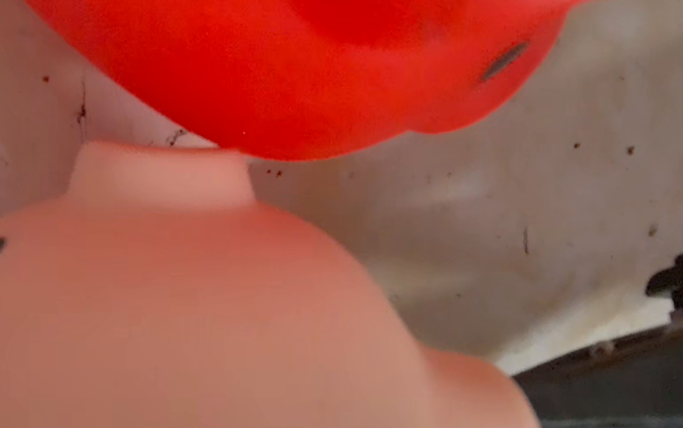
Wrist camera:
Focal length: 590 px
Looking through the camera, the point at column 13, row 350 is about 0.062 m away.
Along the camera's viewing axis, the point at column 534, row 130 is 0.212 m out.
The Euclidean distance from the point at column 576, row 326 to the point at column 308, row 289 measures 0.169 m.
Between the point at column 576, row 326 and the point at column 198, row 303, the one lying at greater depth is the point at column 576, row 326.
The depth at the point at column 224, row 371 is 0.069 m.
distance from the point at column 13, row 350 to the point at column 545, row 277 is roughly 0.185 m
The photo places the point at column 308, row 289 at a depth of 0.080 m.
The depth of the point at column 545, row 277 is 0.219 m.
